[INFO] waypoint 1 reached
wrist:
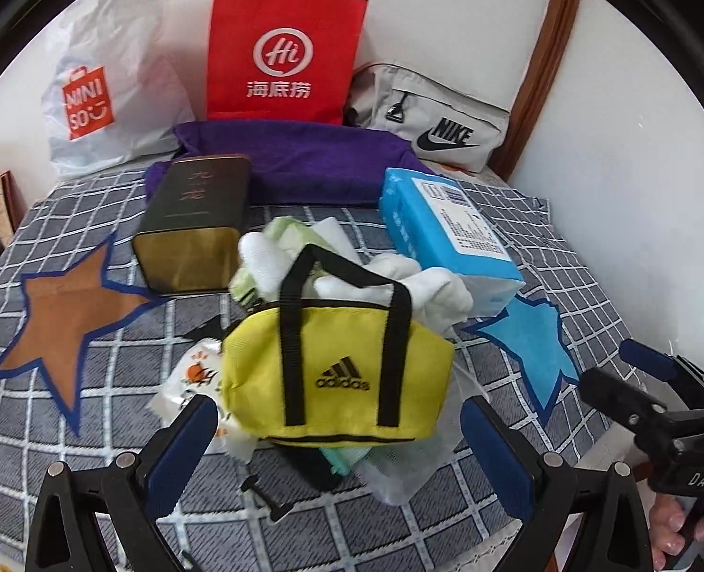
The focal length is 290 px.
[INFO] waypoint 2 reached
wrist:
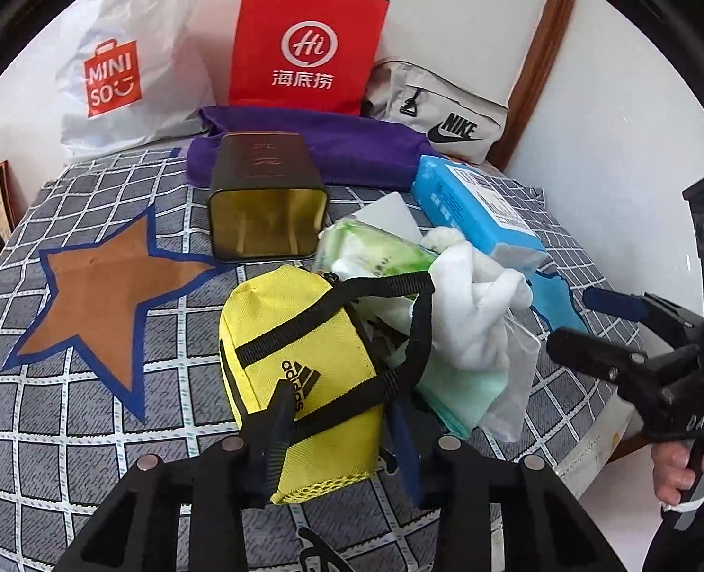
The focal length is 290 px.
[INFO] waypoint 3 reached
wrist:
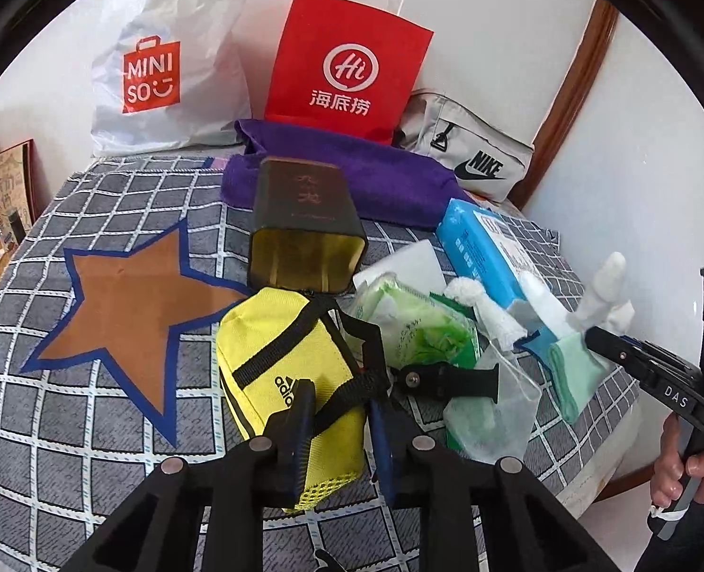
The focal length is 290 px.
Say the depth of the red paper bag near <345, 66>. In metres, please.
0.357
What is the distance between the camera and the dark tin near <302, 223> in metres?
0.184
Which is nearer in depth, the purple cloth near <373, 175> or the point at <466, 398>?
point at <466, 398>
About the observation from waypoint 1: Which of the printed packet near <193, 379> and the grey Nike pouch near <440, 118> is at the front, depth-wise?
printed packet
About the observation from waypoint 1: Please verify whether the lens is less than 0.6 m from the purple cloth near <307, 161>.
yes
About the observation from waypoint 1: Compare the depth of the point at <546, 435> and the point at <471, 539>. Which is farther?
point at <546, 435>
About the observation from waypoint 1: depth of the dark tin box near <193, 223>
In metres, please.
0.161
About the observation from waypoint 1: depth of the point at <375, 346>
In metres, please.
0.128
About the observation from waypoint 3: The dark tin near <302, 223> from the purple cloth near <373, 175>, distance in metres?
0.276
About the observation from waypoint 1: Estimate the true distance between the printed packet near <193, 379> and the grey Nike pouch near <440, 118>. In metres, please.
0.537
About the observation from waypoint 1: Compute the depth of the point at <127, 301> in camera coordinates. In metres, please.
0.176
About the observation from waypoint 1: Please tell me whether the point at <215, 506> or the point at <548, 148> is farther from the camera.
point at <548, 148>
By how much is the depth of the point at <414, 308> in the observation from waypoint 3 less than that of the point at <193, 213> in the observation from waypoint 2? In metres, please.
0.057
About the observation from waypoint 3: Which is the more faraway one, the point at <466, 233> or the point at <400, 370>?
point at <466, 233>
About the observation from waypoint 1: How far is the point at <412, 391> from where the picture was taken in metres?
0.126
